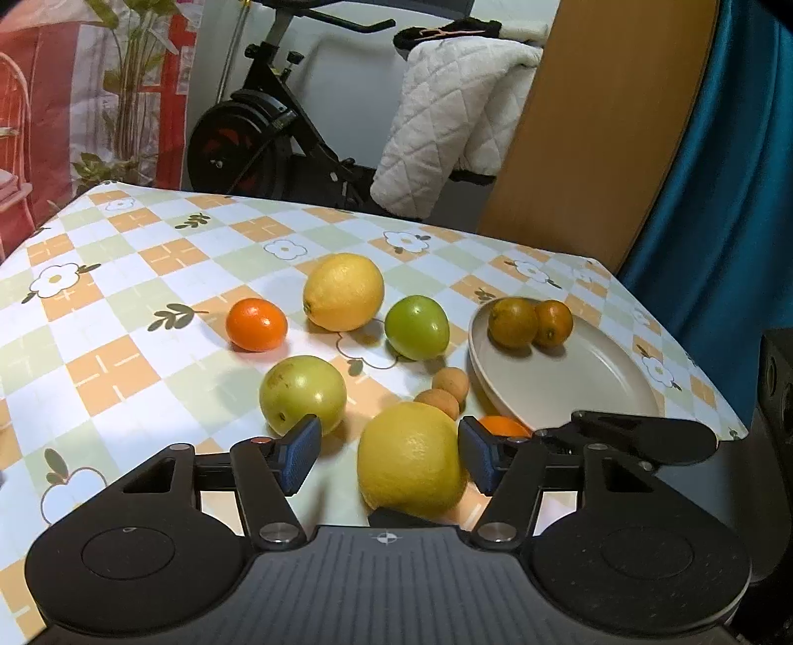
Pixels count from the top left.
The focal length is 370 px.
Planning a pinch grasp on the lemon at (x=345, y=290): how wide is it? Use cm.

~5.8 cm

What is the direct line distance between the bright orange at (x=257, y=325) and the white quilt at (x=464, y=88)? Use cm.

~72.5 cm

